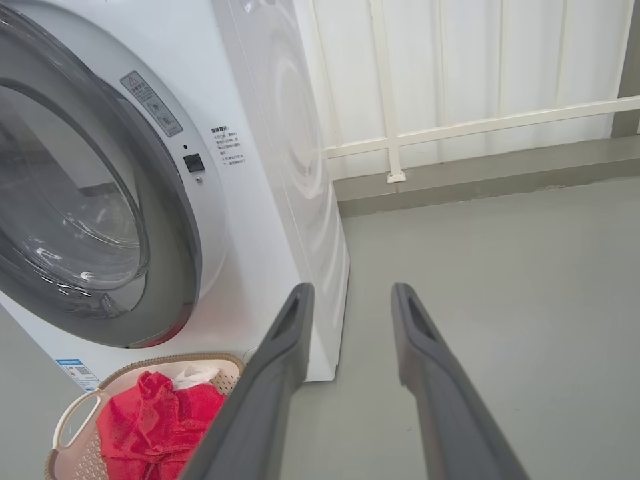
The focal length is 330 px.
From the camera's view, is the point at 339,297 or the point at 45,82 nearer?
the point at 45,82

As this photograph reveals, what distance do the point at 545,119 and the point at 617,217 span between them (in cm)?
46.7

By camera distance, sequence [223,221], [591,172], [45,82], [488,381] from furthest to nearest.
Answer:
[591,172], [488,381], [223,221], [45,82]

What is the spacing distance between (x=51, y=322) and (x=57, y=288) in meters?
0.07

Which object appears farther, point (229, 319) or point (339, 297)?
point (339, 297)

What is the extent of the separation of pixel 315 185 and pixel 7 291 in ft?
1.85

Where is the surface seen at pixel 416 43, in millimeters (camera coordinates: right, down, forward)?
(336, -688, 1177)

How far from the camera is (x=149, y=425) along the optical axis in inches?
20.58

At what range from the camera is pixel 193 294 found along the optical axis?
1.538 ft

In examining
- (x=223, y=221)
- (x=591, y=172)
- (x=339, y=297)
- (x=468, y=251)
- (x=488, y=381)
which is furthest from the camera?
(x=591, y=172)

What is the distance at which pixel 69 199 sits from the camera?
531 mm

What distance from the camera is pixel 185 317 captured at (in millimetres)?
499

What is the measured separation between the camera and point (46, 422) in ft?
2.44

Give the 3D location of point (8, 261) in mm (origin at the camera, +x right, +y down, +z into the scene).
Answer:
(-503, 35, 544)

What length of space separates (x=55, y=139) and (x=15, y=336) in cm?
104.0

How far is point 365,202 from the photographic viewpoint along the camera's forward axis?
1.29 meters

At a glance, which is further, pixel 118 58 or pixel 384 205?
pixel 384 205

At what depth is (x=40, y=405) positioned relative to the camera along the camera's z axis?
80.1 centimetres

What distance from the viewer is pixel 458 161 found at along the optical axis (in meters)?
1.40

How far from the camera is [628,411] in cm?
45.7

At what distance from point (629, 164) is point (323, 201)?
1144mm

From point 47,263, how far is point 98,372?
290mm

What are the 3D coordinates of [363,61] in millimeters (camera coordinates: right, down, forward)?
(154, -641, 1221)
